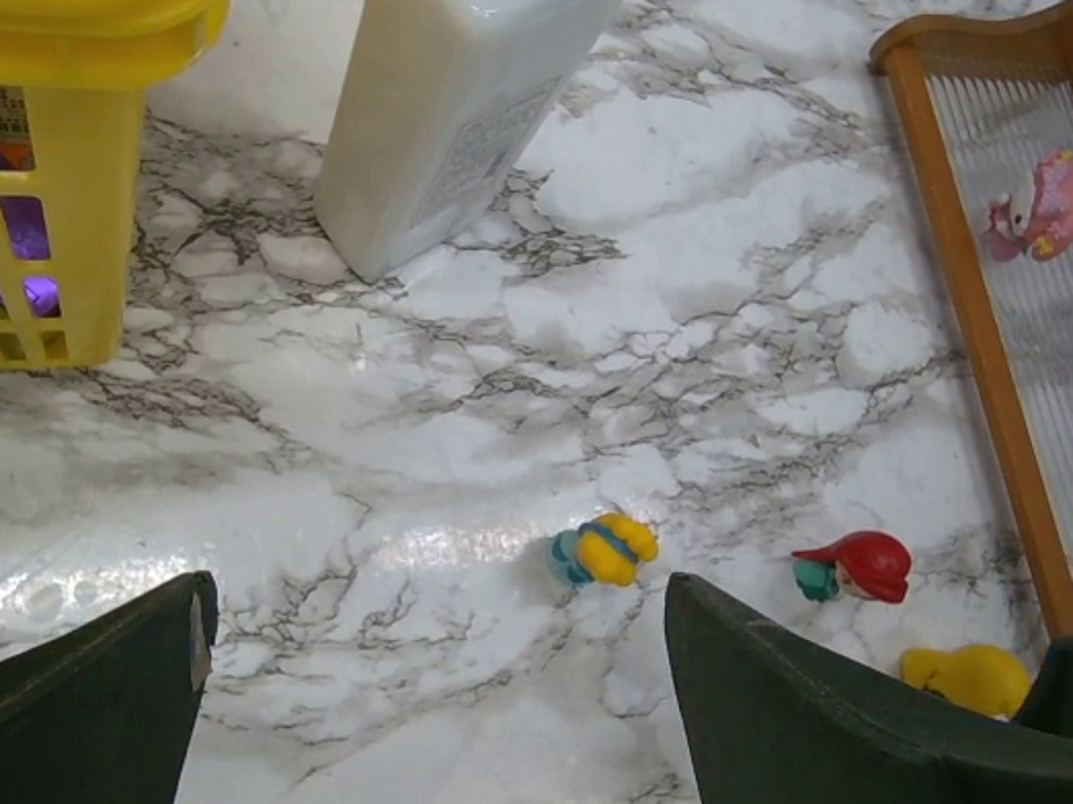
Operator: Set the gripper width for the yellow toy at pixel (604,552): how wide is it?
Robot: Approx. 2.7 cm.
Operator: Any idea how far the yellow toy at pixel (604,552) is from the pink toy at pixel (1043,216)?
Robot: Approx. 33.3 cm.
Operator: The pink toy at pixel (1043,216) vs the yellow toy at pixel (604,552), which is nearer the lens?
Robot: The yellow toy.
